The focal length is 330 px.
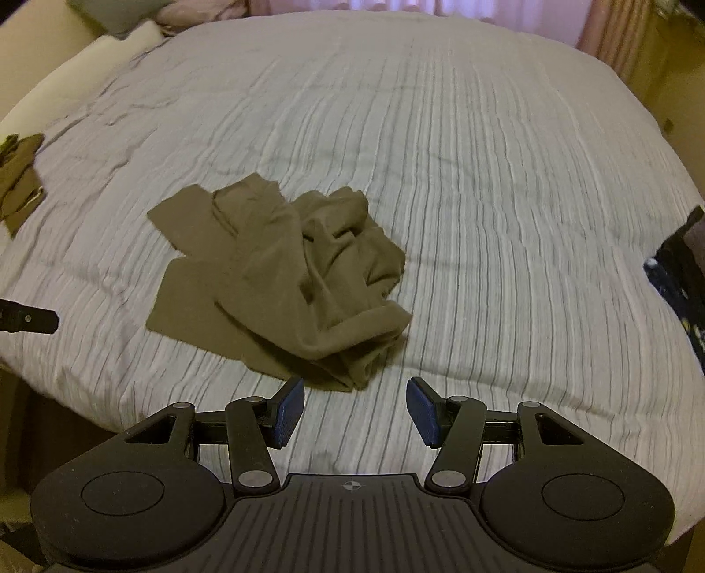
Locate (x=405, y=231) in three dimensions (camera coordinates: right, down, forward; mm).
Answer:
(64, -91, 388)

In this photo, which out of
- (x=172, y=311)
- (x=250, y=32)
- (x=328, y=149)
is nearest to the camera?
(x=172, y=311)

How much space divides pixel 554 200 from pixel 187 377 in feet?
1.818

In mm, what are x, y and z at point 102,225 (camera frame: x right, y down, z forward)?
(-424, -136, 422)

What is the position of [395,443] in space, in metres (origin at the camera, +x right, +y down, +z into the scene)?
(0.037, 0.119, 0.266)

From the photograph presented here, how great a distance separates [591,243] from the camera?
383 mm

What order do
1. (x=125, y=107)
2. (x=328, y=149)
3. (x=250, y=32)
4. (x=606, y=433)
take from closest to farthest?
(x=606, y=433), (x=328, y=149), (x=125, y=107), (x=250, y=32)

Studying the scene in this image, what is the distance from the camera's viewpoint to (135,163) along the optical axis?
488 millimetres

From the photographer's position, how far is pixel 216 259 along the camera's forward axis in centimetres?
37.0

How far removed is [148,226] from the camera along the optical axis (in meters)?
0.412

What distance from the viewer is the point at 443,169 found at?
44.5cm

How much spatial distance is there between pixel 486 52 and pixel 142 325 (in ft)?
3.345

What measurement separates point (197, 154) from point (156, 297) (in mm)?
281

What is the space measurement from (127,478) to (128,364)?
346 mm

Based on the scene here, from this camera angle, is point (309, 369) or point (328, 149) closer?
point (309, 369)

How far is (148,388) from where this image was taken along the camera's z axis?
0.980 ft

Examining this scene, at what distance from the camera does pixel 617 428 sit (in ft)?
0.852

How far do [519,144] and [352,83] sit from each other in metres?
0.354

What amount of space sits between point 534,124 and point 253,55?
2.413ft

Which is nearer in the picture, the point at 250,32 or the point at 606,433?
the point at 606,433

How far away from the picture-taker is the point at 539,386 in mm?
291

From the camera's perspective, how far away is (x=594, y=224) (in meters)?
0.402
